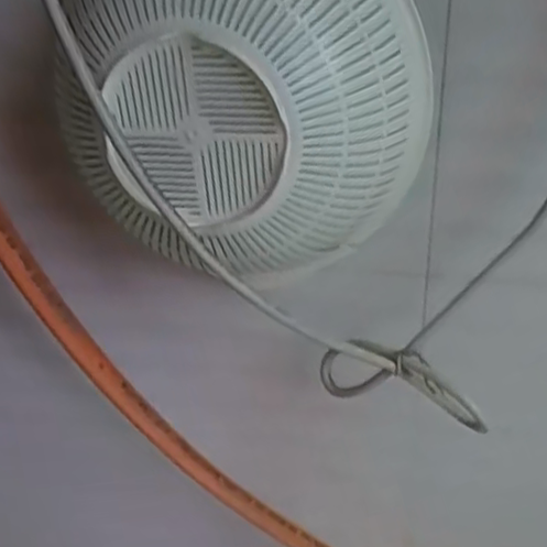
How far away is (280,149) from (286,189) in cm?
2.0

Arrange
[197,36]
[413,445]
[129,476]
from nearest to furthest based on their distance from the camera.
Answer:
[197,36]
[413,445]
[129,476]

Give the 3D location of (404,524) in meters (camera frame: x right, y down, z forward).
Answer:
(0.103, 0.199, 0.586)

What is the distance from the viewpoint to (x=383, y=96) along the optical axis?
383 millimetres

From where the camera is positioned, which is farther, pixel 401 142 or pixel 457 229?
pixel 457 229

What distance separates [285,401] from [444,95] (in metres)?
0.255

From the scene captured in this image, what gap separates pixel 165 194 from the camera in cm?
39.3

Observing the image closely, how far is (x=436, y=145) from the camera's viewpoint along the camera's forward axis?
434 mm

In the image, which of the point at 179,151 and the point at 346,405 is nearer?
the point at 179,151

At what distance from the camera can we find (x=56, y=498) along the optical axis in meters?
0.642

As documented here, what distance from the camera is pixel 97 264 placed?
529mm

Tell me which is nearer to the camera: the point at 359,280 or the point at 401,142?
the point at 401,142

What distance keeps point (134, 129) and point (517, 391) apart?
0.302 metres

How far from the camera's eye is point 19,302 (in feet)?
1.830

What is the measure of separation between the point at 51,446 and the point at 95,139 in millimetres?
311

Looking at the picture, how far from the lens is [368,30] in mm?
377

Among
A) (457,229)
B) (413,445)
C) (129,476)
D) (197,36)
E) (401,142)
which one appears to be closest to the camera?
(197,36)

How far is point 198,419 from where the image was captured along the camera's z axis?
58.4 cm

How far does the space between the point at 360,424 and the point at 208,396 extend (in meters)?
0.115

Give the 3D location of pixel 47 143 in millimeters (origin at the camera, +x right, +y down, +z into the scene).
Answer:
(-135, -78, 497)

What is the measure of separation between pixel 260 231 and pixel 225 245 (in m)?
0.025

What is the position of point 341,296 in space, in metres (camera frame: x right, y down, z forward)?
(0.045, 0.016, 0.499)

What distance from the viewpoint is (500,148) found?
0.452m
